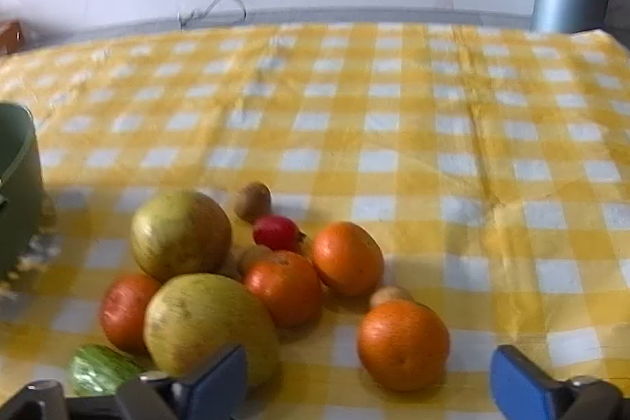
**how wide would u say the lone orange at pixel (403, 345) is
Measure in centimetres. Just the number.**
4.7

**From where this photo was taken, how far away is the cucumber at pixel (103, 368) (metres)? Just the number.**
0.235

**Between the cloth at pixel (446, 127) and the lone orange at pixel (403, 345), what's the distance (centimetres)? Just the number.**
25.0

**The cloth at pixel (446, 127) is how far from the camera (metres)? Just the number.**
0.443

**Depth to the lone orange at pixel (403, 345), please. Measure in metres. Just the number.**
0.247

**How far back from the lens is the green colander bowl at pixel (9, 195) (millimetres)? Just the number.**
281

